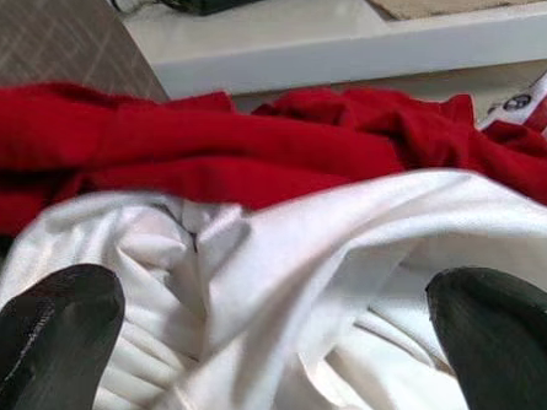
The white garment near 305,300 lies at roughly 11.8 cm from the camera.
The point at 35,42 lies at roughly 28.3 cm from the camera.
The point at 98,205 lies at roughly 17.7 cm from the camera.
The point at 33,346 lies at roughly 6.4 cm from the camera.
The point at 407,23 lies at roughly 42.9 cm from the camera.
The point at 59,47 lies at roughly 30.1 cm from the camera.
